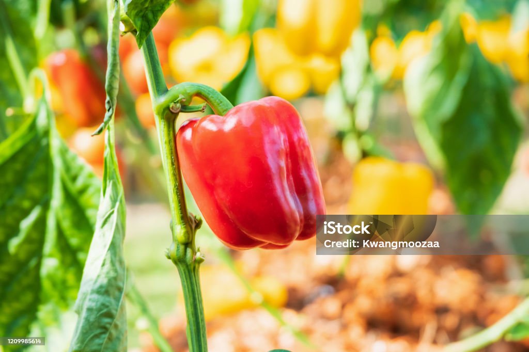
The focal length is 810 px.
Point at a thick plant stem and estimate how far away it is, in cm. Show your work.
Position in the image: (178, 202)
Endpoints: (149, 35), (202, 350)
Size in pixels = sqrt((202 - 149)^2 + (350 - 35)^2) = 319 px
Physical size ≈ 18.2 cm
Depth = focal length * physical size / size in pixels = 810 * 18.2 / 319 = 46.2 cm
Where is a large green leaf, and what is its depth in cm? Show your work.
Position in the image: (104, 269)
Endpoints: (97, 350), (112, 122)
Size in pixels = sqrt((112 - 97)^2 + (350 - 122)^2) = 228 px
Physical size ≈ 13.2 cm
Depth = focal length * physical size / size in pixels = 810 * 13.2 / 228 = 46.9 cm
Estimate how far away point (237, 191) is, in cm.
49.5
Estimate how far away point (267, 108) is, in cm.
50.0
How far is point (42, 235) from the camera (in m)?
0.634
